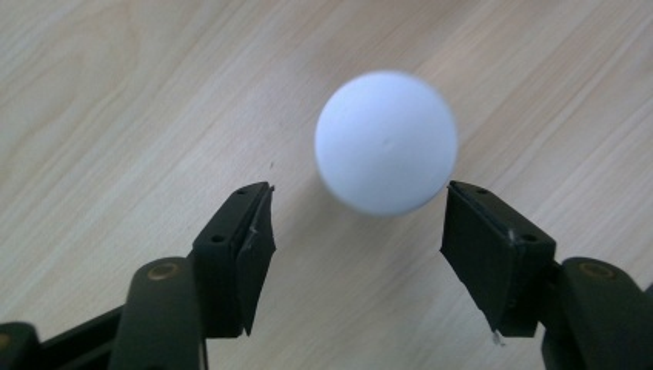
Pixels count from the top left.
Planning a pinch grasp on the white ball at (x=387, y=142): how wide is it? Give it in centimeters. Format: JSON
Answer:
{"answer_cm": 3.9}
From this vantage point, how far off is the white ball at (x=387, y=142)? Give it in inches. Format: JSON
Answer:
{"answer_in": 3.7}
